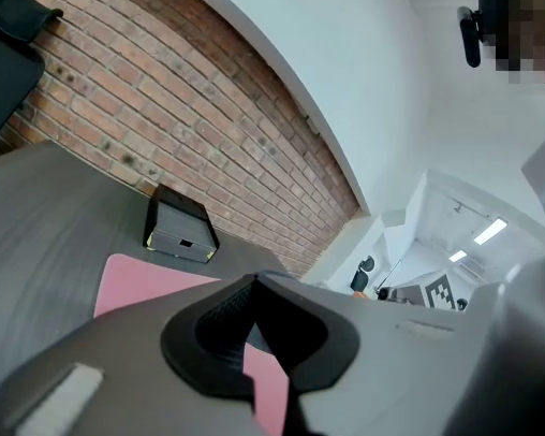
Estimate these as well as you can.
The camera sees the surface at (217, 287) at a depth of 87 millimetres.
Between the surface at (265, 250) and the surface at (200, 169), the one closer to the camera is the surface at (200, 169).
The surface at (118, 142) and the surface at (397, 172) differ in depth, and the closer of them is the surface at (118, 142).
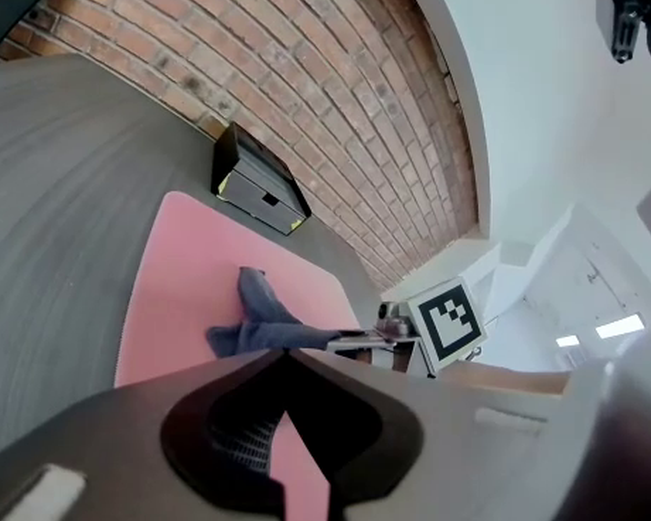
The camera sees the surface at (314, 222) at a depth of 744 millimetres.
Between the surface at (388, 248) and the surface at (197, 187), the one closer to the camera is the surface at (197, 187).
The surface at (429, 320) and the surface at (368, 163) differ in depth, and the closer of them is the surface at (429, 320).
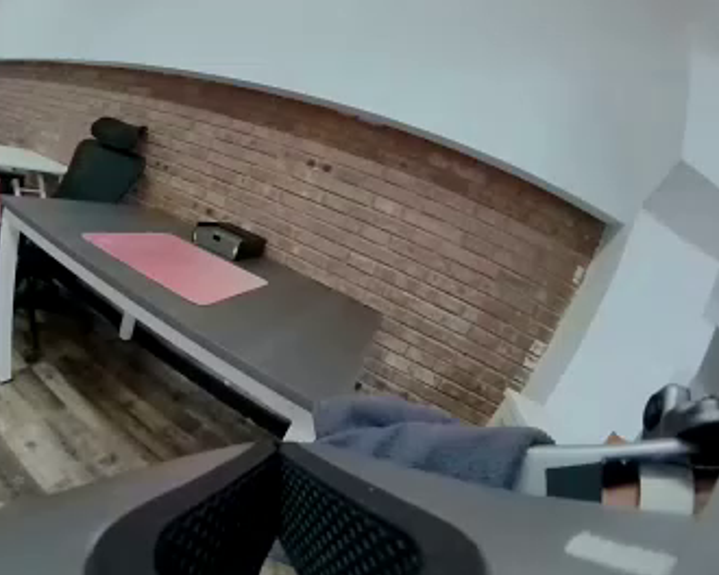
The camera sees the surface at (489, 397) at a depth of 1293 millimetres.
Between the surface at (497, 277) and the surface at (351, 321), the one closer to the camera is the surface at (351, 321).
The surface at (441, 377) and the surface at (430, 29) differ in depth, and the closer of them is the surface at (430, 29).
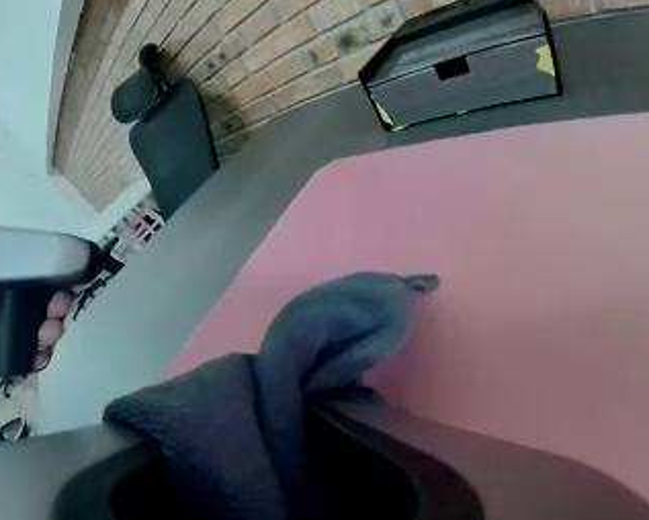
The camera sees the surface at (461, 95) at a depth of 291 millimetres.
Between the surface at (465, 424) and the surface at (371, 236), the one closer to the camera is the surface at (465, 424).
The surface at (1, 144) and the surface at (287, 62) differ in depth, and the closer of them is the surface at (287, 62).
